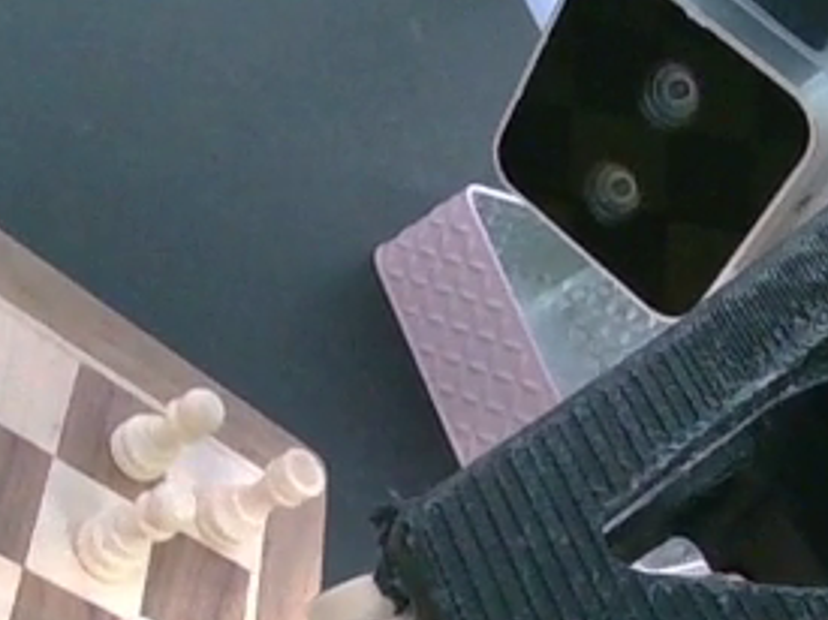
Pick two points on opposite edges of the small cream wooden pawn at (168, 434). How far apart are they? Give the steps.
Real size ≈ 3.0 cm
Edges: (114, 462), (225, 407)
Size in the image = sqrt((225 - 114)^2 + (462 - 407)^2) = 124 px
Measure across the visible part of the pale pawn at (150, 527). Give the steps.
Real size ≈ 2.8 cm
Edges: (83, 561), (193, 506)
Size in the image = sqrt((193 - 83)^2 + (561 - 506)^2) = 123 px
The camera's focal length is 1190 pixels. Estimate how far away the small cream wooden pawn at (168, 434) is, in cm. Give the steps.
Depth = focal length * real size / size in the image = 1190 * 3.0 / 124 = 28.8 cm
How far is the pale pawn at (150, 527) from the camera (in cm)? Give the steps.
Depth = focal length * real size / size in the image = 1190 * 2.8 / 123 = 27.1 cm
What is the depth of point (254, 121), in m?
0.460
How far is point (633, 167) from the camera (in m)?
0.167
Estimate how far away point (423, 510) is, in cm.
8.8
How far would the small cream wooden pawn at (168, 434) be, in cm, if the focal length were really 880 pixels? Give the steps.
Depth = focal length * real size / size in the image = 880 * 3.0 / 124 = 21.3 cm
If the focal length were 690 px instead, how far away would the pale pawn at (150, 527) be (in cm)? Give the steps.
Depth = focal length * real size / size in the image = 690 * 2.8 / 123 = 15.7 cm
